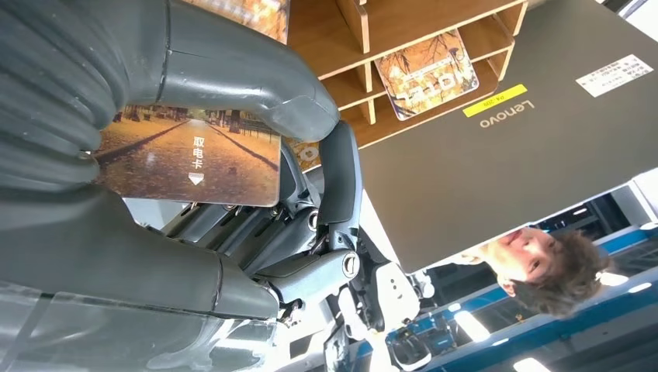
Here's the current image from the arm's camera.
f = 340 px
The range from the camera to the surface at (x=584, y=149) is 33 centimetres.
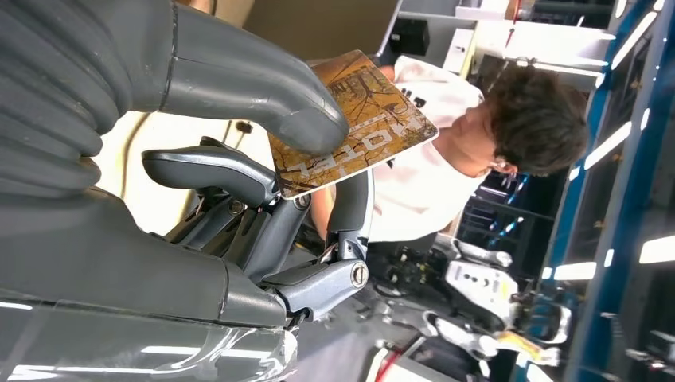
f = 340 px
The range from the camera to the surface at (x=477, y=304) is 177 centimetres.
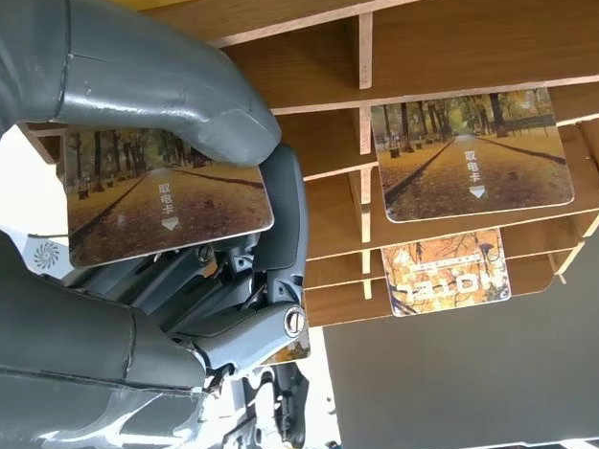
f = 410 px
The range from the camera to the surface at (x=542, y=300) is 36 centimetres.
